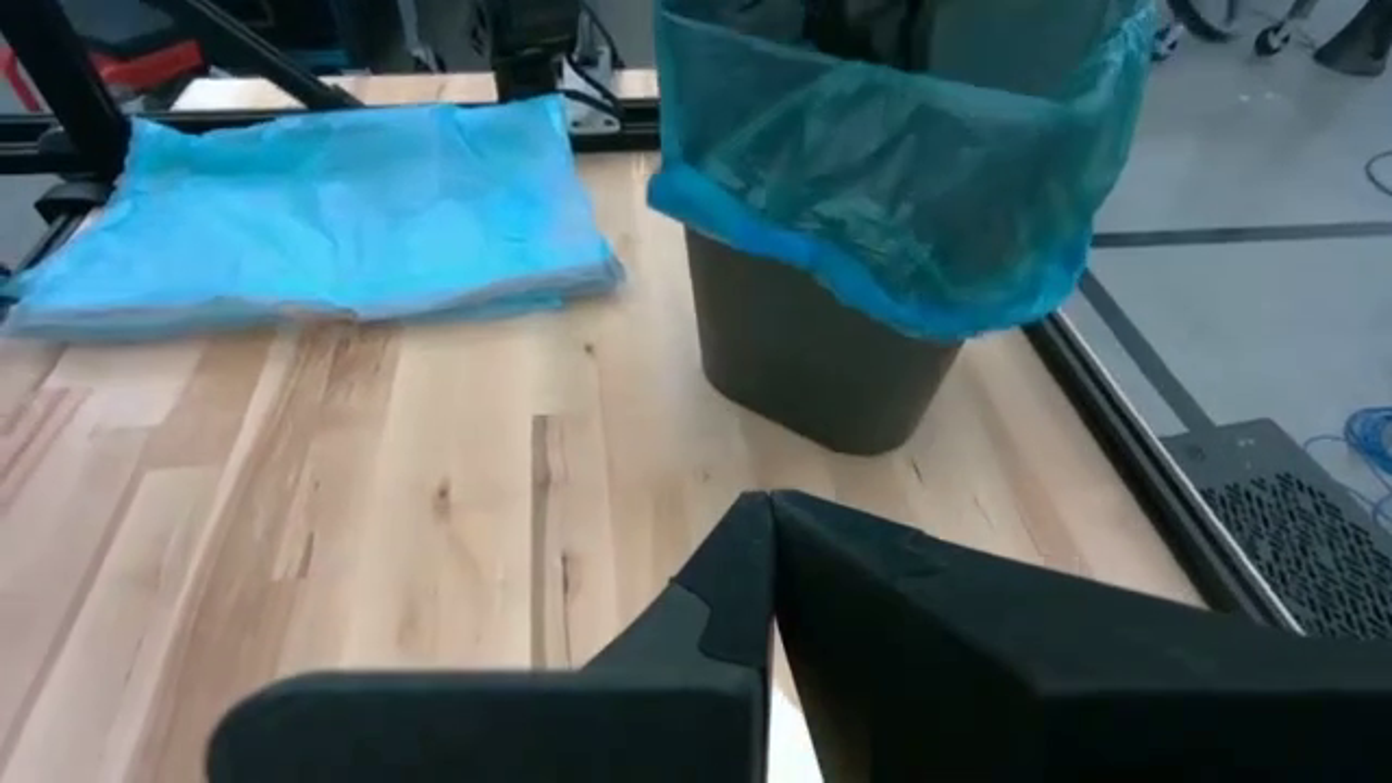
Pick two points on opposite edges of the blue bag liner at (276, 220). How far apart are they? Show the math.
Real size ≈ 39.2 cm
Edge pixels: (82, 232), (590, 203)
Size in pixels = √((590 - 82)² + (232 - 203)²) = 509 px
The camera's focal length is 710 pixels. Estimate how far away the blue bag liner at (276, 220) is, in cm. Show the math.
Depth = focal length · real size / size in pixels = 710 · 39.2 / 509 = 54.7 cm
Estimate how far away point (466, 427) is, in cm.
44.1
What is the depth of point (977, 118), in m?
0.257
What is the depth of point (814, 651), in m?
0.068
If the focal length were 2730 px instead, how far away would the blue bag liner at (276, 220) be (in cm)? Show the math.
Depth = focal length · real size / size in pixels = 2730 · 39.2 / 509 = 210.2 cm
